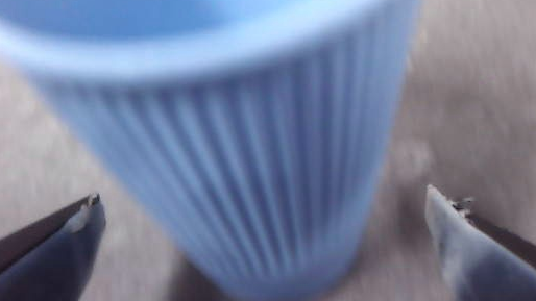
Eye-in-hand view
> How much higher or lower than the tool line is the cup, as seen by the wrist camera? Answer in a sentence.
Measured in the wrist cam image, the cup's vertical distance from the end effector's aim line is 5.3 cm up.
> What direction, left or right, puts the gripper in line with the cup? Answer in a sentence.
The side of the gripper that the cup is on is the left.
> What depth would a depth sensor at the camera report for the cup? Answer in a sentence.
In this image, the depth of the cup is roughly 11.3 cm.
